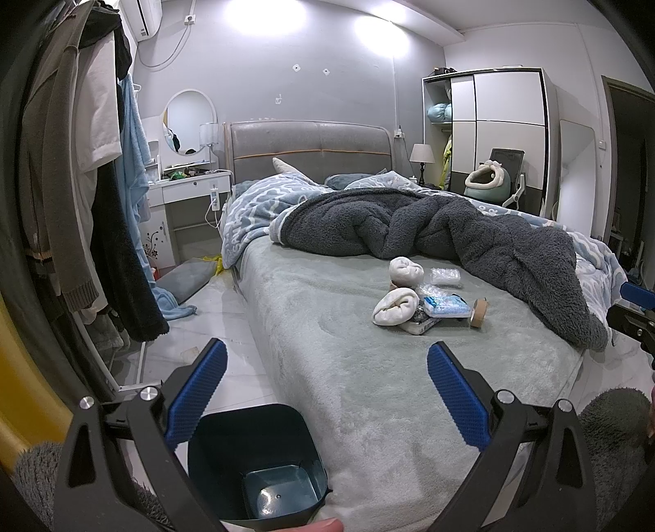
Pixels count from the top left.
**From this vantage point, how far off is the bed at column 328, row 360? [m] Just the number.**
0.34

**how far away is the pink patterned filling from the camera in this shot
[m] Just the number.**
Pink patterned filling not visible.

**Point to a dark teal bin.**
column 254, row 463

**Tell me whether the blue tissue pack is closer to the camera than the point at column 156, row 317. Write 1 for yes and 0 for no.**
1

